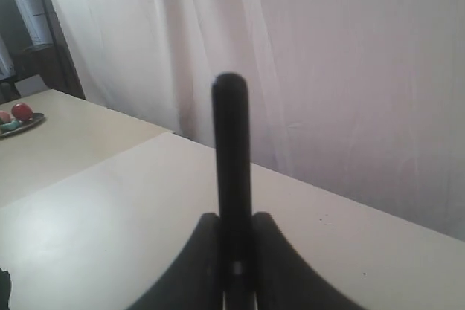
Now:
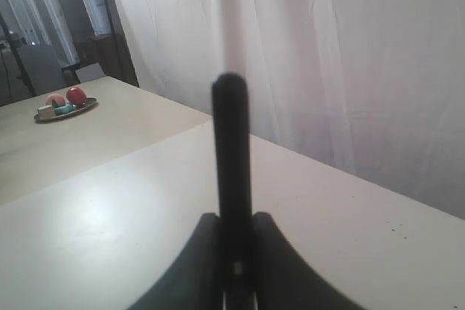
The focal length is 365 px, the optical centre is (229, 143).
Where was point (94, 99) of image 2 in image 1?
[42, 114]
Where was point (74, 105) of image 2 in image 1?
[21, 122]
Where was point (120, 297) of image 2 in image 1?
[97, 301]
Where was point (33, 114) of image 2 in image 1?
out of view
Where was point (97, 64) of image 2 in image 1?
[38, 76]
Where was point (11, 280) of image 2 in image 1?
out of view
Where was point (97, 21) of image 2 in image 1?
[35, 31]
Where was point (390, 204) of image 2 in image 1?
[322, 200]
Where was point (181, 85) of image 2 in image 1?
[131, 98]
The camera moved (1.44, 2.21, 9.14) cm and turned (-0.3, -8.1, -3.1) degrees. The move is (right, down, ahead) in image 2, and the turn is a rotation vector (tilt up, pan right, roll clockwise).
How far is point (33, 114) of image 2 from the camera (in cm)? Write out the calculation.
Same point in image 1: out of view, so can't triangulate
Depth by eye ≈ 160.1 cm
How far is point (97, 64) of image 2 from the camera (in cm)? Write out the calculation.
Same point in image 1: (38, 76)
Lens distortion: small
With the camera's turn undone = (38, 76) rotated by (0.3, 8.1, 3.1) degrees = (103, 70)
Shift in x = 103 − 97 = 6 px, too small to triangulate
Depth by eye ≈ 261.0 cm
